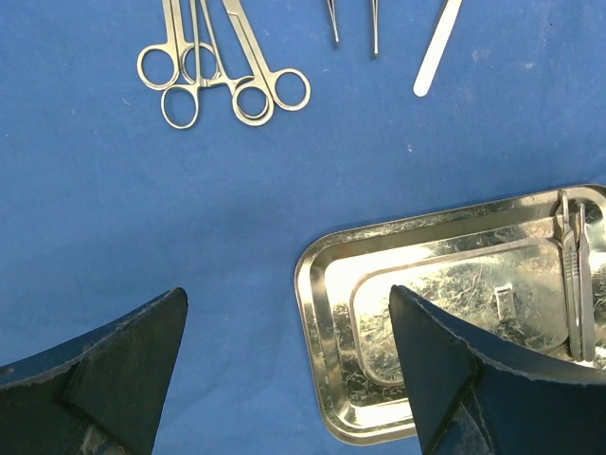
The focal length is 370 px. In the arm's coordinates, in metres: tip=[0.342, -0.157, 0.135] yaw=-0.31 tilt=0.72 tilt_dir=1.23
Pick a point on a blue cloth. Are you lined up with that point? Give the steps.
Blue cloth: pixel (125, 208)
Going straight down, the gripper lands at: (291, 246)
Gap right in the image ~ -0.114 m
Gap up in the image ~ 0.028 m
Image right, in the arm's axes = (cos(yaw), sin(yaw)) = (cos(-0.31), sin(-0.31)) = (0.952, -0.305)
Image up, in the arm's axes = (-sin(yaw), cos(yaw)) = (0.305, 0.952)
Move = gap right * image right + gap up * image up = -0.114 * (0.952, -0.305) + 0.028 * (0.305, 0.952) = (-0.100, 0.061) m
New position = tip + move = (0.342, -0.157) + (-0.100, 0.061) = (0.242, -0.096) m
Distance to move = sqrt((-0.100)**2 + 0.061**2) = 0.117 m
Lined up (within 0.02 m)? 0.117 >= 0.02, so no
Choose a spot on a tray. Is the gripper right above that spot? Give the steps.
Tray: pixel (485, 261)
Going straight down, the gripper lands at: (291, 246)
Gap right in the image ~ 0.142 m
Gap up in the image ~ -0.012 m
Image right, in the arm's axes = (cos(yaw), sin(yaw)) = (cos(-0.31), sin(-0.31)) = (0.952, -0.305)
Image up, in the arm's axes = (-sin(yaw), cos(yaw)) = (0.305, 0.952)
Move = gap right * image right + gap up * image up = 0.142 * (0.952, -0.305) + (-0.012) * (0.305, 0.952) = (0.132, -0.055) m
New position = tip + move = (0.342, -0.157) + (0.132, -0.055) = (0.474, -0.212) m
Distance to move = sqrt(0.132**2 + (-0.055)**2) = 0.143 m
Lined up (within 0.02 m)? 0.143 >= 0.02, so no
